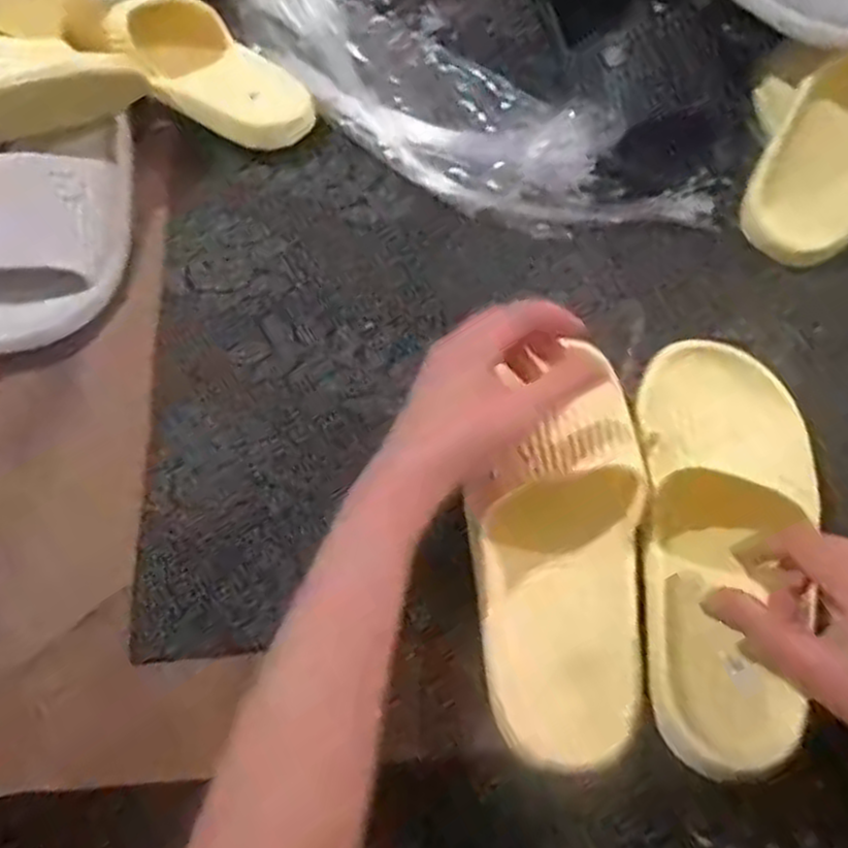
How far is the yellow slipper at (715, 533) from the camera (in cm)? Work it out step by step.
Edges: (723, 343), (740, 781)
True span across the view ~ 24.7 cm
Span in the image = sqrt((740 - 723)**2 + (781 - 343)**2) = 438 px
Focal length ~ 820 px
Depth = focal length * true span / span in the image = 820 * 24.7 / 438 = 46.2 cm
